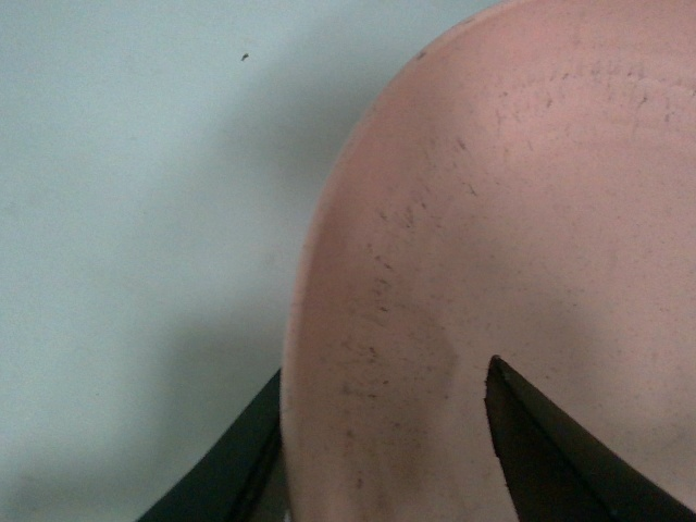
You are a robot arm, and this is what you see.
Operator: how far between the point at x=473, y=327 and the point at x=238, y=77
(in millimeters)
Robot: 99 millimeters
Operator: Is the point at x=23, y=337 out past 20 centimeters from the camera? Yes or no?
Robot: no
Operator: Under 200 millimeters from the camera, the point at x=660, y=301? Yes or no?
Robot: yes
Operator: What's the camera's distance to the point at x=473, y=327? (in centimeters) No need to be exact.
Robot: 11 centimeters
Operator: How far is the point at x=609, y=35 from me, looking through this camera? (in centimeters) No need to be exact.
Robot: 12 centimeters
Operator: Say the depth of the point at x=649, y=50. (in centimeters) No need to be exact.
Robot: 13 centimeters
